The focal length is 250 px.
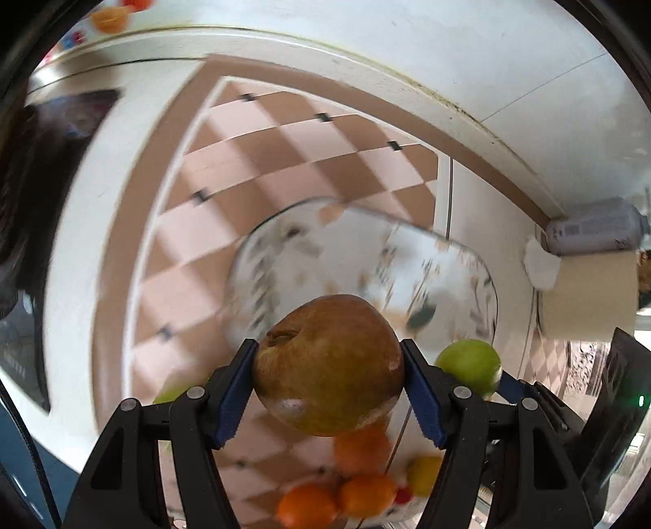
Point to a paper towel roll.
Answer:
(590, 293)

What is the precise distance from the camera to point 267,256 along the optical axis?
0.186m

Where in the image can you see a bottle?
(590,230)

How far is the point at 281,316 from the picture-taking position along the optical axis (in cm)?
19.6

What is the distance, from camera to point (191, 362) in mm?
180

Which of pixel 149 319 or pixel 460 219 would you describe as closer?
pixel 149 319

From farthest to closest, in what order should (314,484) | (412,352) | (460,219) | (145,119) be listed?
(460,219)
(314,484)
(145,119)
(412,352)

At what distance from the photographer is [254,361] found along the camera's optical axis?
100 millimetres

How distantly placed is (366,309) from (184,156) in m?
0.209

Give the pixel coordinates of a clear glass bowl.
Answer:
[366, 260]

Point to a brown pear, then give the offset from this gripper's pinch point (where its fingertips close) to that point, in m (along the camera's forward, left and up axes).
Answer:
(328, 364), offset (-0.046, -0.001, 0.004)

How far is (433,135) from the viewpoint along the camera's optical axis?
10.23 inches

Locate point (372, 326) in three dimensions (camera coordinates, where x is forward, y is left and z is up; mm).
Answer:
(94, -17, -19)

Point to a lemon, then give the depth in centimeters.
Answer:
[423,474], 19.8 centimeters

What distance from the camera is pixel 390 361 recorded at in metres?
0.092

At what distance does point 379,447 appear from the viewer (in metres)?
0.173

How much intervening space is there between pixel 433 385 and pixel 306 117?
0.251 m

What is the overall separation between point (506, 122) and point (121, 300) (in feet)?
1.519

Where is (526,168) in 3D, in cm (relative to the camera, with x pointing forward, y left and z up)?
(26.4, -30.4, 16.5)

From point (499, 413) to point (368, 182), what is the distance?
220mm

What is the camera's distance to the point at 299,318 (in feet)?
0.325
